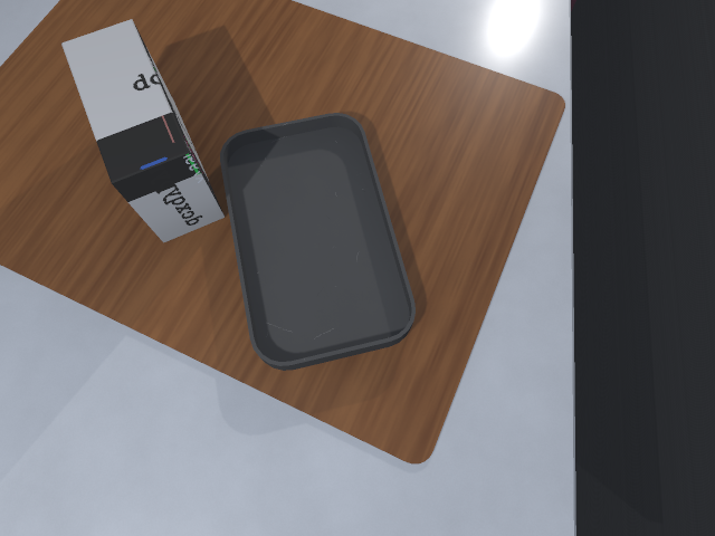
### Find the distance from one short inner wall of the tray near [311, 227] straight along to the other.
16.3 cm.

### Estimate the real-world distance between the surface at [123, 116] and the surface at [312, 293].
14.8 cm.

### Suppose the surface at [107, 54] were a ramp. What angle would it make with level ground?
0°.

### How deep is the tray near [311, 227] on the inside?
1.3 cm.

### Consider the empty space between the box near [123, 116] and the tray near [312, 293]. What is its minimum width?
0.5 cm.

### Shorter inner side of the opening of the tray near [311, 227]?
9.6 cm.

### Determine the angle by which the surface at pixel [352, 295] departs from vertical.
90°.

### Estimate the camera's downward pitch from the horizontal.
69°.

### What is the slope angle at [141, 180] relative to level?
90°.

